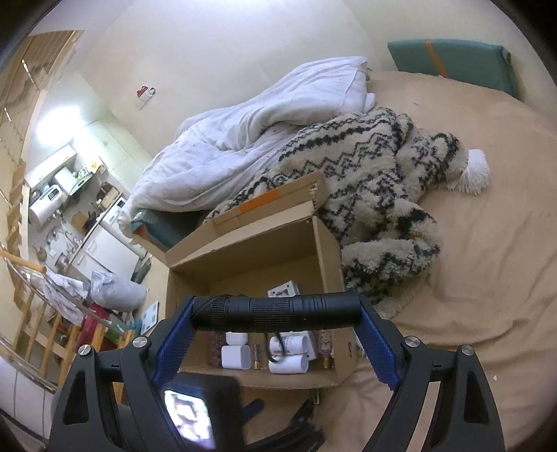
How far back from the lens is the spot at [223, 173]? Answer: Somewhere near 627 millimeters.
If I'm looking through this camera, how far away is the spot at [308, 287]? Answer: It's about 319 millimeters away.
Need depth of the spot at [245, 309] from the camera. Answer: Depth: 104 millimeters.
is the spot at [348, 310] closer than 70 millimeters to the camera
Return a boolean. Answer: False
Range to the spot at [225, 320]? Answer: I'd estimate 103 millimeters.
